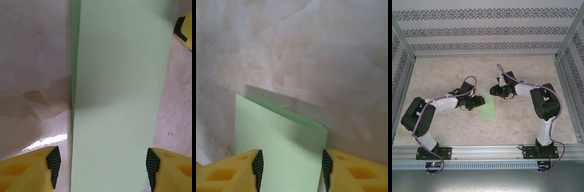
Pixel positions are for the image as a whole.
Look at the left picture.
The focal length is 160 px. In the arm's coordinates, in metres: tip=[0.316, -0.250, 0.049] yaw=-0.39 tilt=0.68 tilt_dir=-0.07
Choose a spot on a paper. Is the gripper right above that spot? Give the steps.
Paper: at (116, 100)
Where the gripper would land: (76, 133)
Gap right in the image: about 0.040 m
Gap up in the image: about 0.021 m
Image right, in the arm's axes = (cos(yaw), sin(yaw)) = (cos(-0.39), sin(-0.39)) = (0.925, -0.380)
Image up, in the arm's axes = (-sin(yaw), cos(yaw)) = (0.380, 0.925)
Move = gap right * image right + gap up * image up = 0.040 * (0.925, -0.380) + 0.021 * (0.380, 0.925) = (0.045, 0.004) m
New position = tip + move = (0.316, -0.250) + (0.045, 0.004) = (0.361, -0.246) m
Length of the move = sqrt(0.045^2 + 0.004^2) = 0.045 m
Lined up (within 0.02 m)? 0.045 >= 0.02, so no
